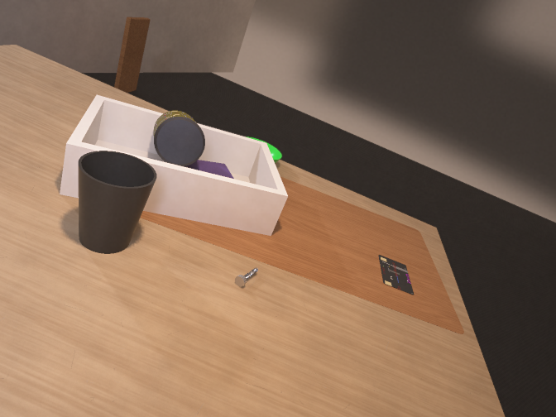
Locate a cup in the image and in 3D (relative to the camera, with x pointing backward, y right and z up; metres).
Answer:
(111, 203), at (-0.427, -0.176, 0.005)

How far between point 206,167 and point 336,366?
1.273ft

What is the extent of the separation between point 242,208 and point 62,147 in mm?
302

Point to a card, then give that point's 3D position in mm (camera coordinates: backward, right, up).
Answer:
(395, 275), at (-670, 198, -112)

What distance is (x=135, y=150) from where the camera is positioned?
70.6 cm

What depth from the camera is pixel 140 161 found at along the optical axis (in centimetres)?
48.1

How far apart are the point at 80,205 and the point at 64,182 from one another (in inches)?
4.22

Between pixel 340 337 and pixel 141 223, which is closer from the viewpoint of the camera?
pixel 340 337

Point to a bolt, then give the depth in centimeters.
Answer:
[242, 280], 49.9 centimeters

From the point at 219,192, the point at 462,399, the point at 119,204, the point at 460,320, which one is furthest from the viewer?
the point at 460,320

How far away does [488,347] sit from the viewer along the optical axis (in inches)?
84.56

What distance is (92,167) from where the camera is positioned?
46.2 cm

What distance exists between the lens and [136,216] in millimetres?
461

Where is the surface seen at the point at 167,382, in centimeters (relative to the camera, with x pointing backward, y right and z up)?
(-36.1, -9.9, -15.6)

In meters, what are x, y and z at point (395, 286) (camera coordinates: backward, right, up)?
(-0.638, 0.187, -0.125)

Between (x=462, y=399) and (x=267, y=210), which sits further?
(x=267, y=210)

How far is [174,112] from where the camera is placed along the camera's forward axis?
0.651 meters

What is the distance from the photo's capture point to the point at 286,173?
87.7cm

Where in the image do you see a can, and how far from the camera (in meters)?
(178,138), 0.592 meters

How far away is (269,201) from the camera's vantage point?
1.965ft

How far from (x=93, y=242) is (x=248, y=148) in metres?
0.362
